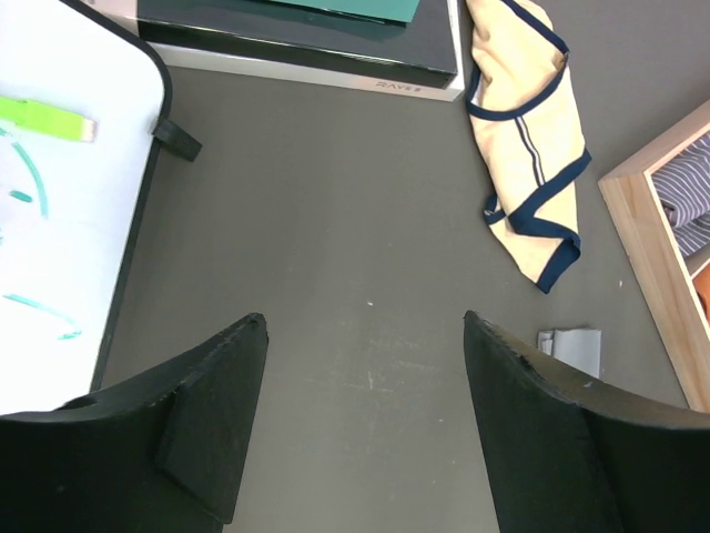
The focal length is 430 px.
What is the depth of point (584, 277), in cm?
42.1
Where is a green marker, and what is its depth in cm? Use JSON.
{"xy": [30, 116], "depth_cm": 19.9}
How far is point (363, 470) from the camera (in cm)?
34.0
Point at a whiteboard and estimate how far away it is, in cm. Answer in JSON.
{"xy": [62, 239], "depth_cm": 22.6}
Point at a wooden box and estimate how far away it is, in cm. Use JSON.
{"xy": [663, 274], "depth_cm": 41.7}
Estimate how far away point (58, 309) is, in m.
0.230
